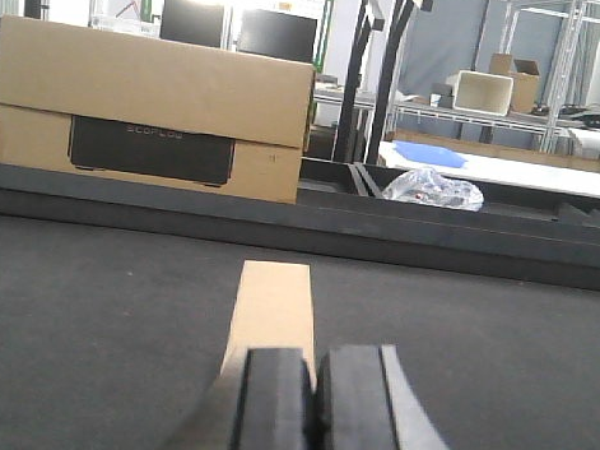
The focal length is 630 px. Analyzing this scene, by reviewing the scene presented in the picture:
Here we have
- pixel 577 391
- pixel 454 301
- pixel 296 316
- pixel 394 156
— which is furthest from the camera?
pixel 394 156

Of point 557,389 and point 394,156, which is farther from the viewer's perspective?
point 394,156

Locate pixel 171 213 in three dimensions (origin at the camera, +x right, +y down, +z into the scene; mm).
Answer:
(-201, -17, 984)

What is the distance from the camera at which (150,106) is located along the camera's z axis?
96.3 centimetres

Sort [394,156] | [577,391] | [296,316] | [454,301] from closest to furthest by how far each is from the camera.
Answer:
[296,316] < [577,391] < [454,301] < [394,156]

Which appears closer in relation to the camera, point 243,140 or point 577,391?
point 577,391

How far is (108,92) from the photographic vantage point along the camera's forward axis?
957 mm

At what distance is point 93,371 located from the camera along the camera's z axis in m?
0.599

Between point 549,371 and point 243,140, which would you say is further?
point 243,140

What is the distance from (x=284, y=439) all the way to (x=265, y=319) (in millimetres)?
334

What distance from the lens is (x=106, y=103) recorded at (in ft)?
3.149

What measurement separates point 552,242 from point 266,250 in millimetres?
465

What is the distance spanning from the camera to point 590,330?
880 millimetres

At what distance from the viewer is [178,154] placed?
3.232ft

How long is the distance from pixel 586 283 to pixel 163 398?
77.1 cm

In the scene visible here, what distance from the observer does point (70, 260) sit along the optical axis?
33.21 inches

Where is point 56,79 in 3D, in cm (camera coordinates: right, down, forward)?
(-36.8, -22.0, 95.1)

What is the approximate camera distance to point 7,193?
96.7 cm

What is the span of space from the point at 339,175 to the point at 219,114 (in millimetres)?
1034

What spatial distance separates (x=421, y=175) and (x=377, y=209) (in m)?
0.626

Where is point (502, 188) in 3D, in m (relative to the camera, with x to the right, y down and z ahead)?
(0.678, -0.123, 2.094)

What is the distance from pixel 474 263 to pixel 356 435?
98.3 centimetres

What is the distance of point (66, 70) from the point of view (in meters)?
0.949
